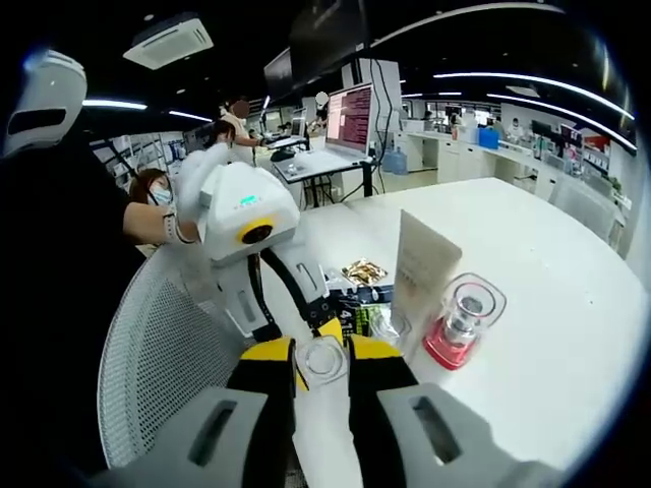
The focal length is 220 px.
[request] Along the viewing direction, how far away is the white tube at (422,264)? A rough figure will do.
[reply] approximately 13 cm
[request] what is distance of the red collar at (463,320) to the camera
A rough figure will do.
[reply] approximately 10 cm
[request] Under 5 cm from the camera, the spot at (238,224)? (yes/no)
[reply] no
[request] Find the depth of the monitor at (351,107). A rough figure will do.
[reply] approximately 60 cm
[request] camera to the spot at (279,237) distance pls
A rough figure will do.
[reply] approximately 17 cm
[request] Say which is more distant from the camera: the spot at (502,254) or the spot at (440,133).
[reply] the spot at (440,133)
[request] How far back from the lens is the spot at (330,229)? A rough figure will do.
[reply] approximately 52 cm
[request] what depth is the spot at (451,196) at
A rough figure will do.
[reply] approximately 63 cm
